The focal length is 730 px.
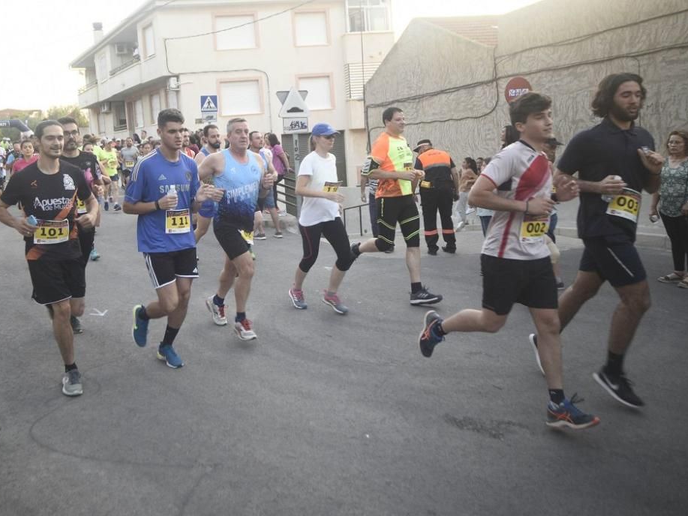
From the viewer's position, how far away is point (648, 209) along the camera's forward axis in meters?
13.3

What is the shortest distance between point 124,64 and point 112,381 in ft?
133

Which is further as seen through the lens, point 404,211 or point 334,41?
point 334,41

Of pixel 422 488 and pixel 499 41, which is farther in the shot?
pixel 499 41

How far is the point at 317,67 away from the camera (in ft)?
118

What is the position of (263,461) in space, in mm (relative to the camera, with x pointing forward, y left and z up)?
(3984, 438, -1111)

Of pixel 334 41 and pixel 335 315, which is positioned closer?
pixel 335 315

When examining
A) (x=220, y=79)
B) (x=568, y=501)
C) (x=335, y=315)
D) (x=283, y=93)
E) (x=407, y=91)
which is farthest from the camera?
(x=220, y=79)

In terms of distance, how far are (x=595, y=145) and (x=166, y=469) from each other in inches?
128

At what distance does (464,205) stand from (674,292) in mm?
7093

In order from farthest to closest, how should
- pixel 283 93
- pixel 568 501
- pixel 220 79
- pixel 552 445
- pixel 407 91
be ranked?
pixel 220 79
pixel 407 91
pixel 283 93
pixel 552 445
pixel 568 501

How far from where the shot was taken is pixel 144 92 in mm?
41406

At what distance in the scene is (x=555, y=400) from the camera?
425 centimetres

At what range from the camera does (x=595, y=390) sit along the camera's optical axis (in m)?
4.97

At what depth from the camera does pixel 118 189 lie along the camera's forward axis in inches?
914

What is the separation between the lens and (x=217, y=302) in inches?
283

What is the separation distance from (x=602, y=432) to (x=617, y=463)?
421 millimetres

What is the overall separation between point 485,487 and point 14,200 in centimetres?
393

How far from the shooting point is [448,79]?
814 inches

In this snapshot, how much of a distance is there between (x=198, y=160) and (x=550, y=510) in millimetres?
7016

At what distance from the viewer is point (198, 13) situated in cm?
3505

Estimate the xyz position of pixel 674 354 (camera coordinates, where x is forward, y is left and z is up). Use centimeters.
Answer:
(573, -261, -76)

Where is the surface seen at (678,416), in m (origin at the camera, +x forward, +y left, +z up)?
(4.41, -2.03, -0.96)
